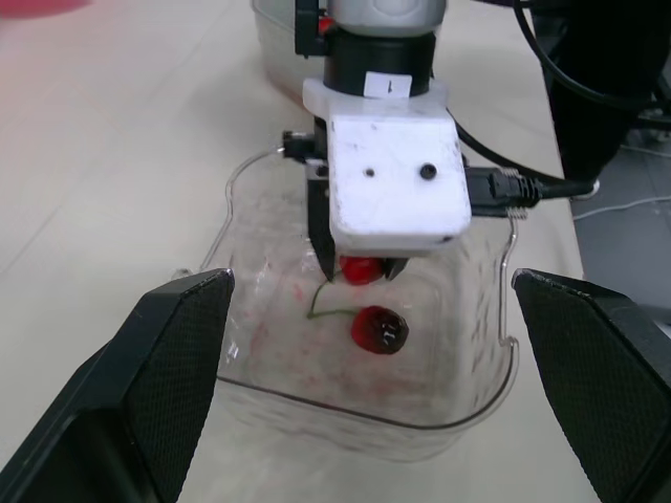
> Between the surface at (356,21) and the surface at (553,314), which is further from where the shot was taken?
surface at (356,21)
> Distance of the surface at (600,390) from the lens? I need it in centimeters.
6.9
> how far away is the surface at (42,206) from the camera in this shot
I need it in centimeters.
31.6
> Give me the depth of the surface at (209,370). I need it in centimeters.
8.4
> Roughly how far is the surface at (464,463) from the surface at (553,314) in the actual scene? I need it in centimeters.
15.2
